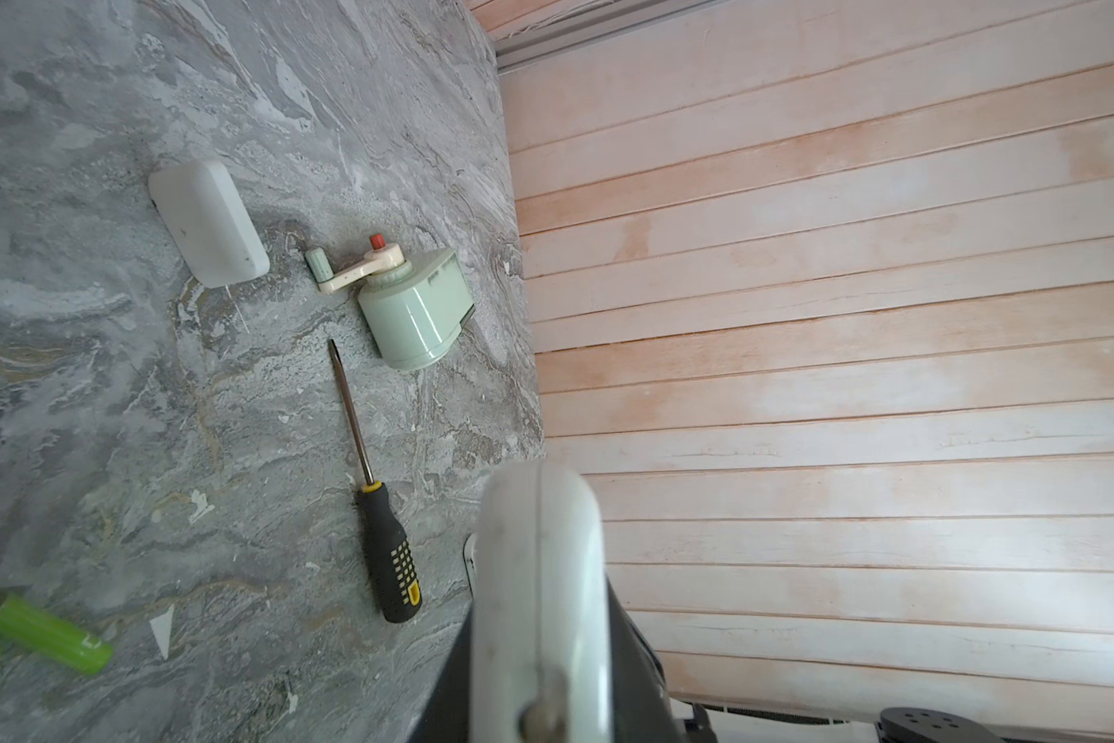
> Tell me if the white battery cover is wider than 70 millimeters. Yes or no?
no
